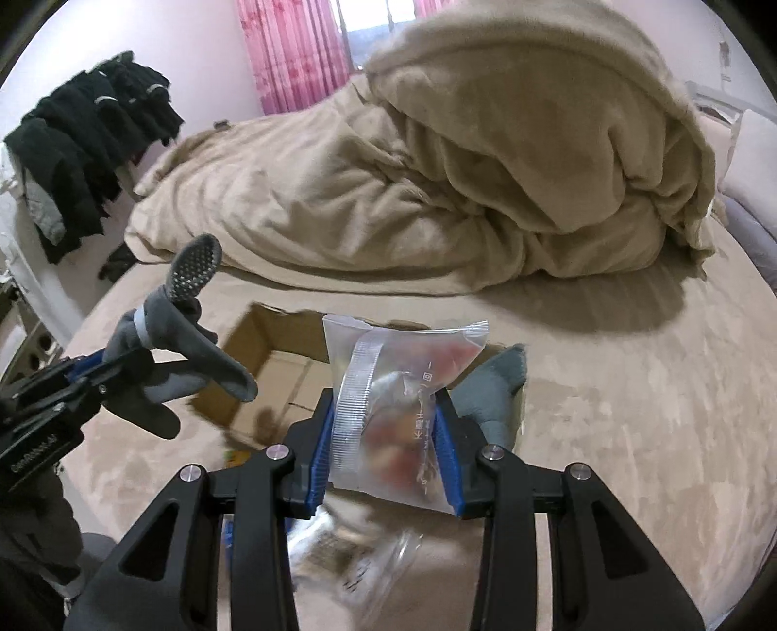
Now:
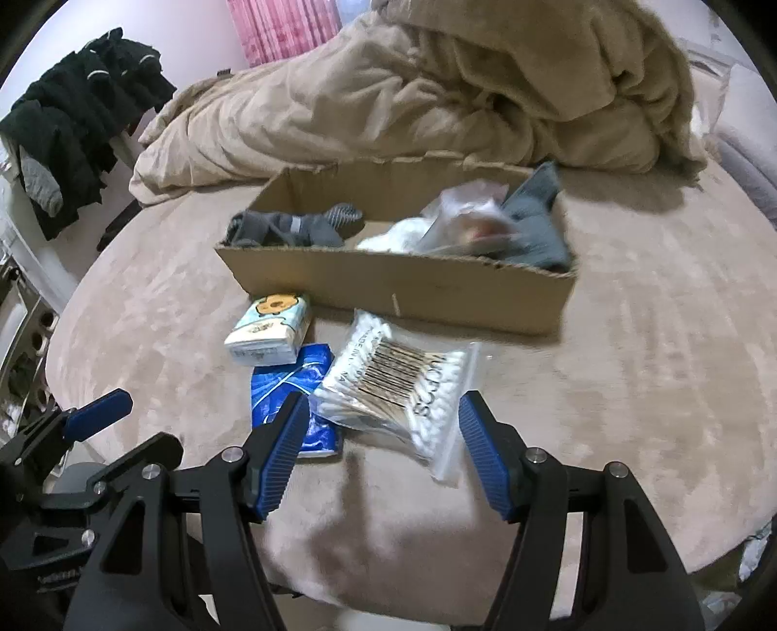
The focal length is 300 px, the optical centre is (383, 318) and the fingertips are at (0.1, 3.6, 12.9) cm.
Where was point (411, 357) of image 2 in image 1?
[347, 547]
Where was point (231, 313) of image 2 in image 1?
[205, 448]
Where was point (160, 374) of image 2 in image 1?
[150, 484]
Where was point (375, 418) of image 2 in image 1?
[315, 584]
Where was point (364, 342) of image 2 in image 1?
[310, 532]
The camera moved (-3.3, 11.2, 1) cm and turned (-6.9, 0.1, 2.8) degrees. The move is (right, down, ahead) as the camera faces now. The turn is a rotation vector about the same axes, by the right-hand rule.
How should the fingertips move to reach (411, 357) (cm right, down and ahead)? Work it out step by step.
Match in image 1: (347, 547)
Lens distortion: too large to triangulate
Depth by eye ≈ 16.4 cm
Right of the camera = (x - centre x) · depth / focal length = (411 - 383) · 16.4 / 300 = 1.5 cm
Down from the camera = (y - centre y) · depth / focal length = (357 - 318) · 16.4 / 300 = 2.1 cm
Offset = (right, down, depth) - fingertips = (1.5, 2.1, 16.4) - (0.1, 3.6, 12.9) = (1.4, -1.5, 3.5) cm
Would the fingertips close on that exact spot? no
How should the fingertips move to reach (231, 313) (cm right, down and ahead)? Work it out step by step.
Match in image 1: (205, 448)
Lens distortion: too large to triangulate
Depth by eye ≈ 24.9 cm
Right of the camera ≈ -13.9 cm
Down from the camera ≈ -0.4 cm
Offset = (right, down, depth) - fingertips = (-13.9, -0.4, 24.9) - (0.1, 3.6, 12.9) = (-14.0, -4.0, 12.0) cm
Would the fingertips close on that exact spot? no
